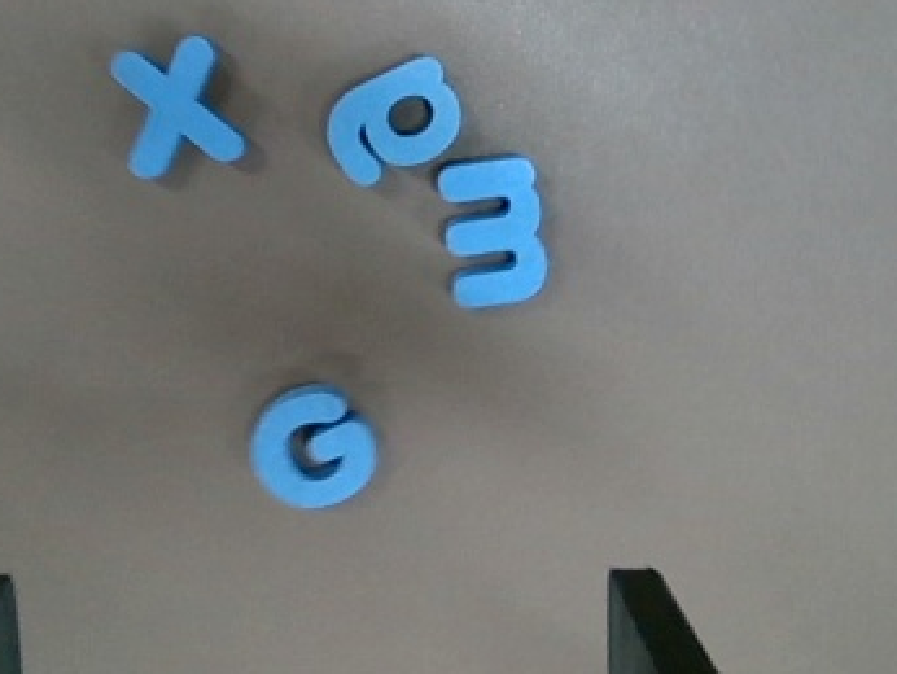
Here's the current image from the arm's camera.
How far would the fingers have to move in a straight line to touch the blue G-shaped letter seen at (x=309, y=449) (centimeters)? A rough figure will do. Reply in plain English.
Right now, the blue G-shaped letter seen at (x=309, y=449) is 10 cm from the gripper tips.
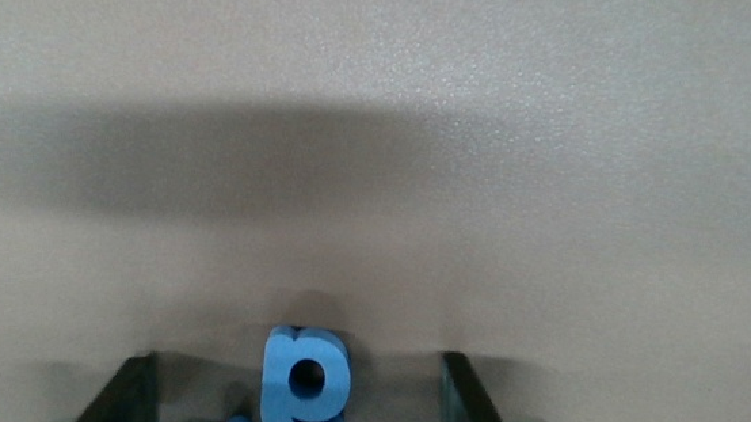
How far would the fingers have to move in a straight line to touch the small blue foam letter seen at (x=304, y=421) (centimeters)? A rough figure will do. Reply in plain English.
Right now, the small blue foam letter seen at (x=304, y=421) is 2 cm from the gripper tips.
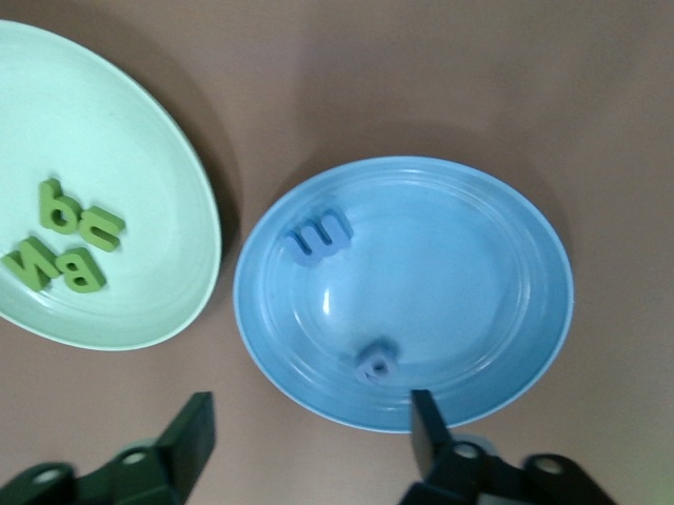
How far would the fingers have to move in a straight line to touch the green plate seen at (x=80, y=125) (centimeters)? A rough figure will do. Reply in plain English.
Right now, the green plate is 20 cm from the gripper tips.
